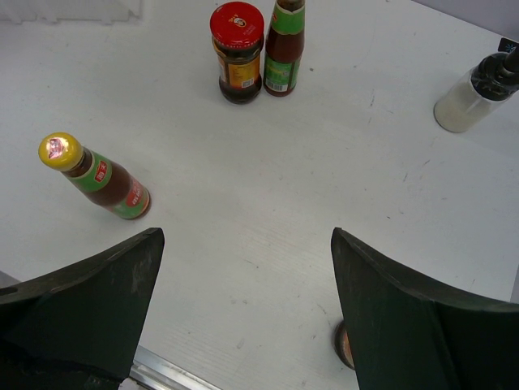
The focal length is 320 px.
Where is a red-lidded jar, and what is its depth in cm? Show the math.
Position in the image: (237, 53)
Endpoints: (216, 52), (260, 52)
Apparent size = 260 - 216 = 44 px
True size ≈ 5.7 cm
Depth = focal length × true size / apparent size = 320 × 5.7 / 44 = 41.5 cm
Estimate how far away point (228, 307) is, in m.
0.420
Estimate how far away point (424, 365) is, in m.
0.069
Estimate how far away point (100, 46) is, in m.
0.524
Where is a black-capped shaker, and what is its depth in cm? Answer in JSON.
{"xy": [474, 93], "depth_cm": 42.4}
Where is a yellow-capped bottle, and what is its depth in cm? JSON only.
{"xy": [97, 175], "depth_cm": 31.7}
